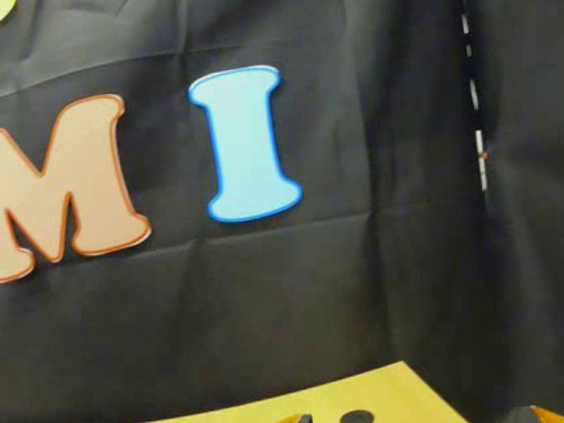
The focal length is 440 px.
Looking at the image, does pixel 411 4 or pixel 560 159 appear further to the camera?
pixel 411 4

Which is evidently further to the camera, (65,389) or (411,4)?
(411,4)

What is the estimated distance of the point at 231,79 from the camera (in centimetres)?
73.7

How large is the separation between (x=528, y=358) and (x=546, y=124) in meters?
0.562

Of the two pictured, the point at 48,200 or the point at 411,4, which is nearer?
the point at 48,200

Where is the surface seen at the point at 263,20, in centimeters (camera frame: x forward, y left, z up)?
(75.1, 5.6, 40.5)

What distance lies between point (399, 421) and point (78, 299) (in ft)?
1.839

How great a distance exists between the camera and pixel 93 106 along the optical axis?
694 mm

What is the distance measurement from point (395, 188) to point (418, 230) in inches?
3.89

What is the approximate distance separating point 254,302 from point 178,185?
251mm

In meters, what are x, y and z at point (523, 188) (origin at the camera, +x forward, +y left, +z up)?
(0.759, -0.466, 0.064)

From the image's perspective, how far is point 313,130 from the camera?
750mm

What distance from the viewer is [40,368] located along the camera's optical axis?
0.664m

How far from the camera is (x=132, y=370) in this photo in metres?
0.683

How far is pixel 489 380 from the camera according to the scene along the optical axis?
82.2 cm

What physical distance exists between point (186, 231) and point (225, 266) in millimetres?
90

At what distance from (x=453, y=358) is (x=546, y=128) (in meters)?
0.554

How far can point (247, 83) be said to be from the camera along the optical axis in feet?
2.428

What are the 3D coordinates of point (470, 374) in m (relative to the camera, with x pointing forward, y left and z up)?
(0.804, -0.393, -0.394)

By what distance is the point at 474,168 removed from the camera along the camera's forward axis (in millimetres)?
822

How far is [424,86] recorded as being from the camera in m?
0.781
